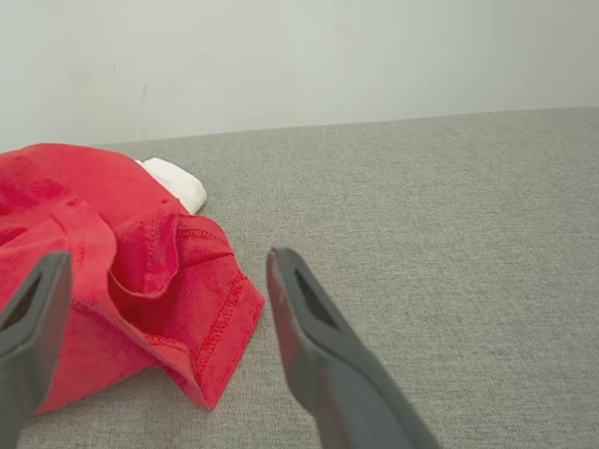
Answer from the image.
How much deeper does the point at (16,5) sit in the image than the point at (240,362)?
A: 9.0 in B: 13.0 in C: 18.8 in D: 6.2 in
B

What distance is the point at (551,250) from the camera at?
A: 5.4 in B: 11.3 in C: 7.8 in
B

depth from camera for the point at (20,97)
A: 36.7 in B: 57.6 in C: 23.4 in D: 90.2 in
C

Nearer to camera: the point at (444,85), or the point at (250,426)?
A: the point at (250,426) B: the point at (444,85)
A

